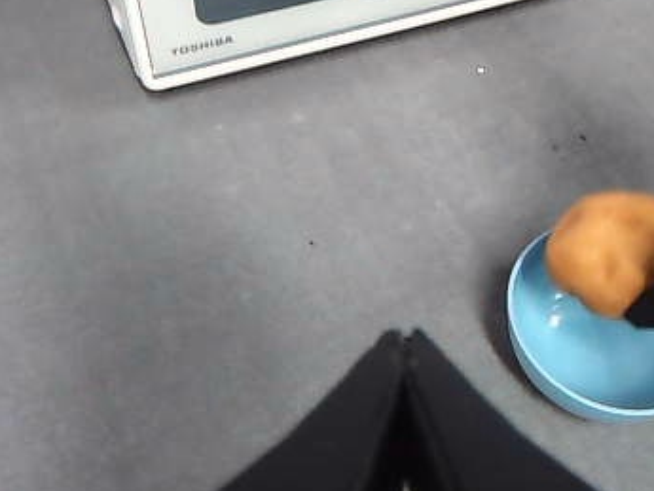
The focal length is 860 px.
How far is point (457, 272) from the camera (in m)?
0.547
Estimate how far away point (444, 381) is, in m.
0.110
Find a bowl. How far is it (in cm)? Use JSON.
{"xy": [605, 368], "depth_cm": 50.5}
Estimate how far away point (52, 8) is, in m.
0.644
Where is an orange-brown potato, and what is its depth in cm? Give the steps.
Pixel: (618, 239)
Edges: (580, 298), (650, 195)
Apparent size = √((650 - 580)² + (298 - 195)²) = 125 px
Physical size ≈ 6.4 cm
Distance from the camera = focal length · physical size / apparent size = 860 · 6.4 / 125 = 44.0 cm
